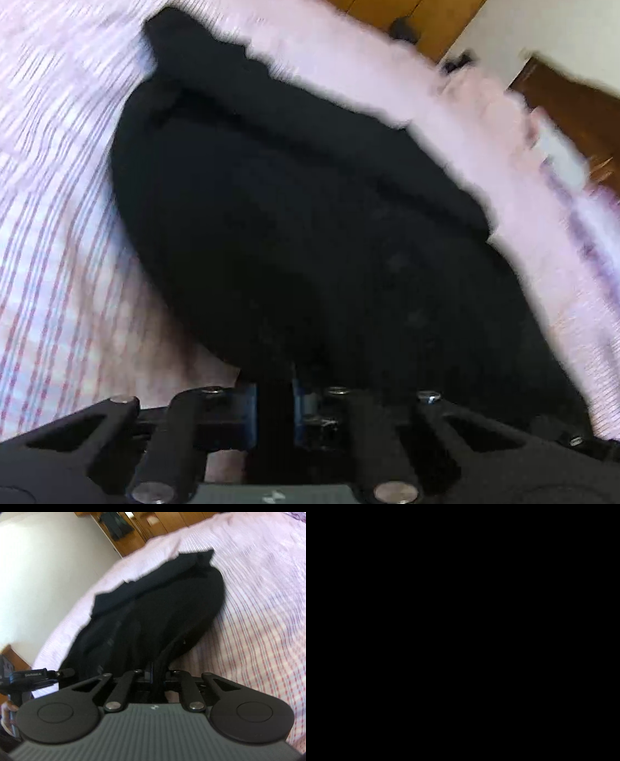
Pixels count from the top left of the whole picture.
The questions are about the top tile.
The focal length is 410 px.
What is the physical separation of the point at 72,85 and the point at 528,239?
66.5 cm

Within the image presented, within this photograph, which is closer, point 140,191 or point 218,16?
point 140,191

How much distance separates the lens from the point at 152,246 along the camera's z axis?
0.199 m

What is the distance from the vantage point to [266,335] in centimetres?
20.1

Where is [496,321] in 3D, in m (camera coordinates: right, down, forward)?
(0.175, 0.061, 0.355)

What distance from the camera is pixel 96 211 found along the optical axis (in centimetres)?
19.4

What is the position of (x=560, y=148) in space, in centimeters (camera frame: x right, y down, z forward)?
(100.1, -42.4, 140.2)

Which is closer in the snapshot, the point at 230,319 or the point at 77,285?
the point at 77,285

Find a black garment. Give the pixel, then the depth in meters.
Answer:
(305,216), 0.294 meters

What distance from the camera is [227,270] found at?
21.7 cm

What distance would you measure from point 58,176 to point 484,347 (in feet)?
1.060

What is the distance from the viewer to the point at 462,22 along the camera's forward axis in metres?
2.883

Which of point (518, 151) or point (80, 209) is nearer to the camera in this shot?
point (80, 209)

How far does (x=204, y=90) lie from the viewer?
333 millimetres

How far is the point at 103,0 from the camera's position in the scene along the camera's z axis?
1.294 feet

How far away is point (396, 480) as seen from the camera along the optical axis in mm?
63

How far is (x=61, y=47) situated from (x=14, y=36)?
0.048 meters
